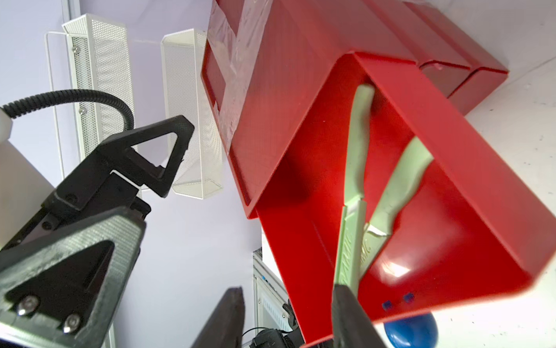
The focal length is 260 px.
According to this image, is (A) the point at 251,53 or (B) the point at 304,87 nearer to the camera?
(B) the point at 304,87

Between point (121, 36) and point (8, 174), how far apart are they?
15.61 inches

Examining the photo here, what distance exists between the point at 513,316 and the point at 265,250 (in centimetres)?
57.8

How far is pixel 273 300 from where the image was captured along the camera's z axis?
76.7cm

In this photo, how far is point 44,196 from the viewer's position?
189 mm

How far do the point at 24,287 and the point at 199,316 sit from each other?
749 millimetres

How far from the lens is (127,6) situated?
558mm

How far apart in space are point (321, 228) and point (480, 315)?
0.20 metres

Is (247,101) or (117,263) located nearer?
(117,263)

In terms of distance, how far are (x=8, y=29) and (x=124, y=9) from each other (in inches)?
7.83

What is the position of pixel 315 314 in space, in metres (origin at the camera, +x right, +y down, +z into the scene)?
(0.033, 0.113, 0.239)

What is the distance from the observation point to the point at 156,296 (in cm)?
72.5

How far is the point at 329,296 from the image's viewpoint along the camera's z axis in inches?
9.86

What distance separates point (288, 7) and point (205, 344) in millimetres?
176

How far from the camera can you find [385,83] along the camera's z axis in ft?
0.44

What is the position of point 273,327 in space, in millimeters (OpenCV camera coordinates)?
(-12, 403, 787)

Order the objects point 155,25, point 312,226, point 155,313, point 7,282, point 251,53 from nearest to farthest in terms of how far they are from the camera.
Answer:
point 7,282 → point 251,53 → point 312,226 → point 155,25 → point 155,313

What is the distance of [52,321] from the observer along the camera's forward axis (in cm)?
14.4

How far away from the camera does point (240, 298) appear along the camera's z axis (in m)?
0.09

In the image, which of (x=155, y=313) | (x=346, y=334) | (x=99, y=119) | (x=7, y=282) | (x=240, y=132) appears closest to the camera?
(x=346, y=334)

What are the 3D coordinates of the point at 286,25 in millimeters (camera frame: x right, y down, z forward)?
(6, -95, 172)

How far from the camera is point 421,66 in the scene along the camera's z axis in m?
0.17

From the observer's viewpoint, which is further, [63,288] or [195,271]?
[195,271]
